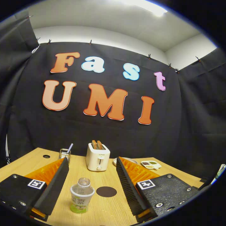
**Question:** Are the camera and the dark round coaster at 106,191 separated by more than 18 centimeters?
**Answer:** Yep.

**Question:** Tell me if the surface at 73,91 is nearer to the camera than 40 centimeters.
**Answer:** Nope.

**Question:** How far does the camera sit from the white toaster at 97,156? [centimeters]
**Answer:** Looks like 48.5 centimeters.

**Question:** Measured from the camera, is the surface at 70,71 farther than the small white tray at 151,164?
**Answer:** Yep.

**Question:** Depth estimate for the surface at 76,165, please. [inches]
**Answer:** Close to 19.3 inches.

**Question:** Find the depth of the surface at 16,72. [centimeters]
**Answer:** Its depth is about 54.9 centimeters.

